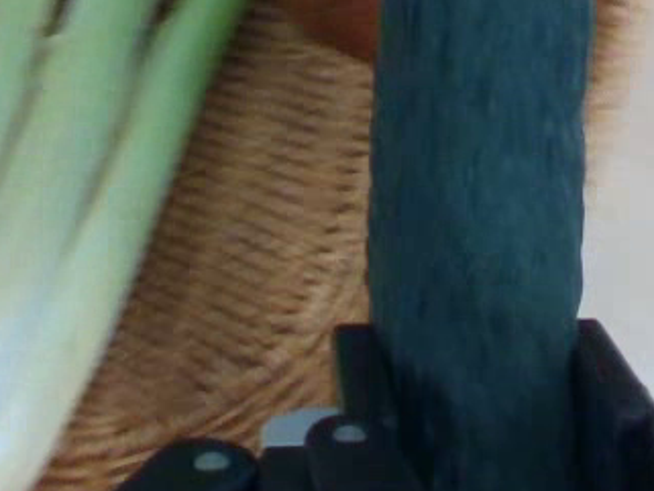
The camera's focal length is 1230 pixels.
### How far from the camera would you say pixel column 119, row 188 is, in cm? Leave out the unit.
33.6

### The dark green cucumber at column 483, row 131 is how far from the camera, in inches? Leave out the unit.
6.8

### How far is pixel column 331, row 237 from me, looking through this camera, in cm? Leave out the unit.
36.6

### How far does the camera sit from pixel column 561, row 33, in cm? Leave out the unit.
17.4

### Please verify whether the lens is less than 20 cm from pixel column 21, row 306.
No.

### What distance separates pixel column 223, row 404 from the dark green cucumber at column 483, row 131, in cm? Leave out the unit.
20.7

